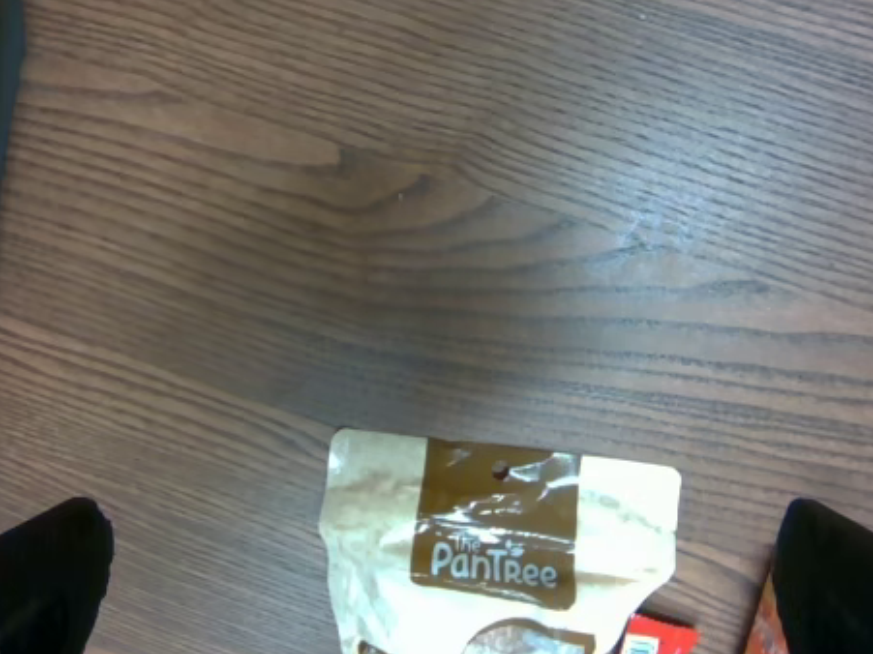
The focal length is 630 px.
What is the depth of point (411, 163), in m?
0.266
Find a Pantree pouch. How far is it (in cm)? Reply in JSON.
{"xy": [500, 544], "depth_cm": 27.1}
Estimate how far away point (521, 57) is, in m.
0.254
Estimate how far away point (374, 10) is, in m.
0.256
